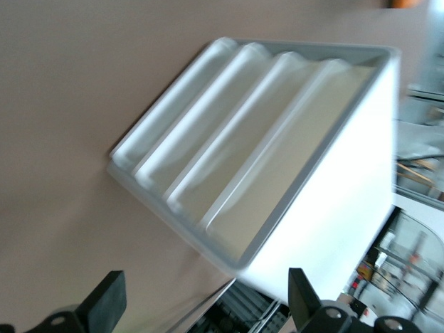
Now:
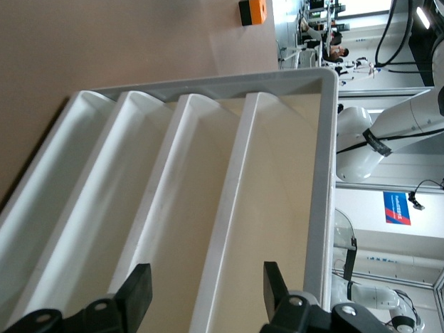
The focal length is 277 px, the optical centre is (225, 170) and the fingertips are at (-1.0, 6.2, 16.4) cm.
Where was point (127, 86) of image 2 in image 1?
[256, 39]
